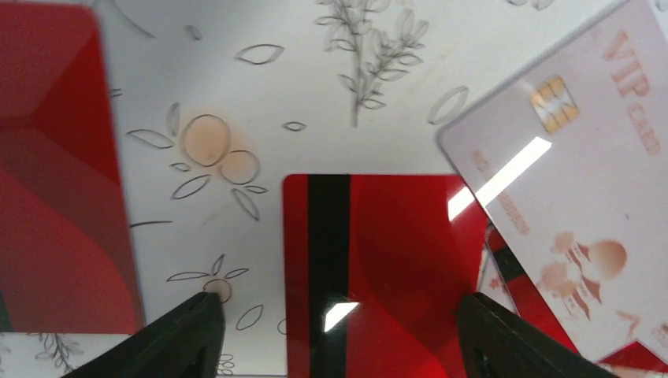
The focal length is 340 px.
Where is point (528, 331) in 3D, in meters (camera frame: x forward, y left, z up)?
(0.068, -0.039, -0.029)

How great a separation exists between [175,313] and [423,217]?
65 mm

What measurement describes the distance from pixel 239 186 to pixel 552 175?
0.079 meters

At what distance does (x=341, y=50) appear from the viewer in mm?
77

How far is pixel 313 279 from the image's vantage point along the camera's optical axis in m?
0.095

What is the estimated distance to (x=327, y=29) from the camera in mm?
75

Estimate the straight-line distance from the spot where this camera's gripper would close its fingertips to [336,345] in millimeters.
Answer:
15

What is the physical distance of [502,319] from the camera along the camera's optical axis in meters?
0.077

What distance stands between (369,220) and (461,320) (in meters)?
0.042

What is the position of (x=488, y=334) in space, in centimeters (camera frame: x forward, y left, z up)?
(8.1, -3.7, -3.5)

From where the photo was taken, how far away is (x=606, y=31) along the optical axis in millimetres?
77

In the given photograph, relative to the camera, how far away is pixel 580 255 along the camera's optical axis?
0.092 m

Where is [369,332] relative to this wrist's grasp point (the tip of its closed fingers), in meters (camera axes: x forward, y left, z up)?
(0.006, -0.008, -0.009)

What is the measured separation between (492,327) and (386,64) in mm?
66

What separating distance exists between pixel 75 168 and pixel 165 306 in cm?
4.4

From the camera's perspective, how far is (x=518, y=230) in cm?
9.0

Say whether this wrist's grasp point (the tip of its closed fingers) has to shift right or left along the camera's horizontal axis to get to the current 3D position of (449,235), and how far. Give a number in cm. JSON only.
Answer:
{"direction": "right", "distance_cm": 2.9}

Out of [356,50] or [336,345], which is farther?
[336,345]

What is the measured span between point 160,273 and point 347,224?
5.3 centimetres

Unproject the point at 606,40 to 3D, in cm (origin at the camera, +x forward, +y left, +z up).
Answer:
(7.8, -6.2, 3.4)

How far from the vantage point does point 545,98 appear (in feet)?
0.265

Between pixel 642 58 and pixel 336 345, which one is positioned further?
pixel 336 345

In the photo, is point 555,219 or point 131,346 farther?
point 555,219

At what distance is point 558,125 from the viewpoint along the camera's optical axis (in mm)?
83
